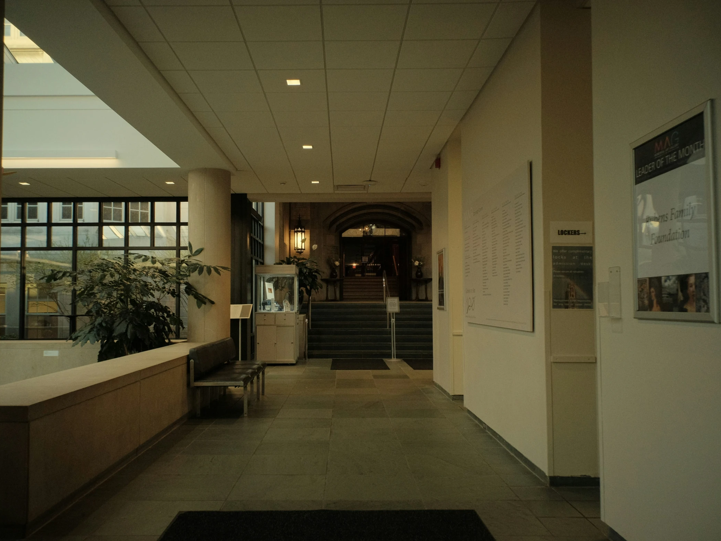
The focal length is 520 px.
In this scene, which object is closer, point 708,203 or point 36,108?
point 708,203

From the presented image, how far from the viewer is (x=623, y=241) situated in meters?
2.79

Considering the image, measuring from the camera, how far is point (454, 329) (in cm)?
706

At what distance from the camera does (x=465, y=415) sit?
20.2 feet

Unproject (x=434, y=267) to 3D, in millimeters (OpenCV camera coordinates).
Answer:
(1137, -53, 8127)

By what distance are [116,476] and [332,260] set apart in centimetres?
1680

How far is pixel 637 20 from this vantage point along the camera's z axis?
2.70 m

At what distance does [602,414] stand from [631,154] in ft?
4.74

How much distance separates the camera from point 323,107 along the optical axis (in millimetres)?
5853

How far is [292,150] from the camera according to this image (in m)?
7.43

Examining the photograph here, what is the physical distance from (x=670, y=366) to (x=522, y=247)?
6.55ft

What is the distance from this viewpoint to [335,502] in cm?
351

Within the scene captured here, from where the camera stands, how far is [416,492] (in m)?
3.70

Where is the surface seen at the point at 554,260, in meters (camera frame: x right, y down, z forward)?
(1.44, -0.07, 3.95)

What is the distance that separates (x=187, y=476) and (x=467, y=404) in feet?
11.1

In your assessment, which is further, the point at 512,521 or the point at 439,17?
the point at 439,17

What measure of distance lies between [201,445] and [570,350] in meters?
3.42

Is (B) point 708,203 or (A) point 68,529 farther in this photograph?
(A) point 68,529

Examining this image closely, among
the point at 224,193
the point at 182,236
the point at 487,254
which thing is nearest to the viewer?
the point at 487,254

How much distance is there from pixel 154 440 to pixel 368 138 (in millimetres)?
4453

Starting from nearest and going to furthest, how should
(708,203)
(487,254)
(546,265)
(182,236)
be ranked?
(708,203)
(546,265)
(487,254)
(182,236)

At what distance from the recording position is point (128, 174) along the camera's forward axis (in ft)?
28.0

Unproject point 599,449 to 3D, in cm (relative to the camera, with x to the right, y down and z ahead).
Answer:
(144, 108, 321)
